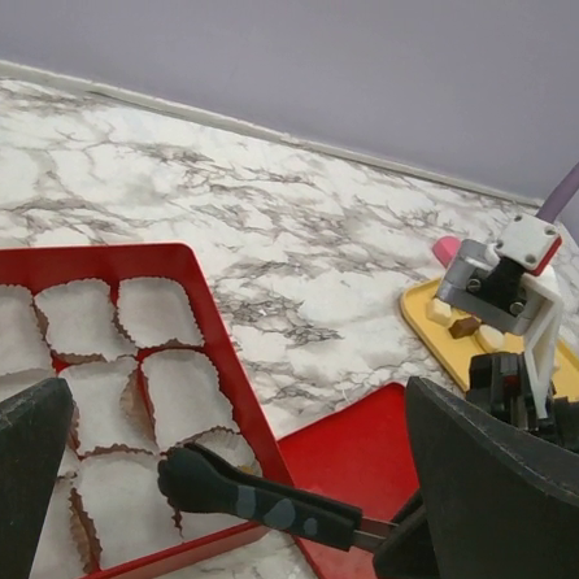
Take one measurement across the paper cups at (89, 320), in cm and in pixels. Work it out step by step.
Actual span: about 5.8 cm
Edges: (46, 335), (115, 312)
Span in pixels = sqrt((115 - 46)^2 + (335 - 312)^2) = 73 px
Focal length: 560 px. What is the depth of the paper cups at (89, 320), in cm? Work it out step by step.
Depth = focal length * actual span / span in pixels = 560 * 5.8 / 73 = 44.5 cm
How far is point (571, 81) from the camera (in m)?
0.828
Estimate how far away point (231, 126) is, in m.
0.759
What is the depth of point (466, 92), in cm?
81.3
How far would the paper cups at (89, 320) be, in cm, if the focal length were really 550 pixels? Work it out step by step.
Depth = focal length * actual span / span in pixels = 550 * 5.8 / 73 = 43.7 cm
